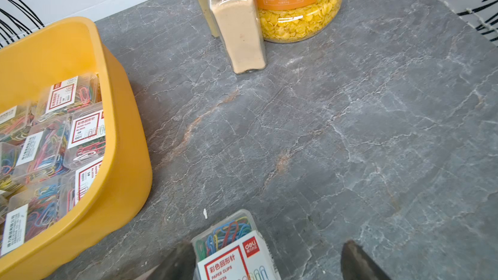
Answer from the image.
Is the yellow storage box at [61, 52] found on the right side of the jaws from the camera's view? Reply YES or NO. NO
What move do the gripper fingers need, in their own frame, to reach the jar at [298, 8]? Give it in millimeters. 32 millimetres right, 106 millimetres up and 194 millimetres forward, relative to the hand.
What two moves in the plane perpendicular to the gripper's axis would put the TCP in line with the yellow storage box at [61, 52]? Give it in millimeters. To line the gripper up with the yellow storage box at [61, 52] in its own frame, it should move 256 millimetres left and 63 millimetres up.
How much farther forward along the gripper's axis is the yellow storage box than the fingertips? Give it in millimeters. Still 201 millimetres.
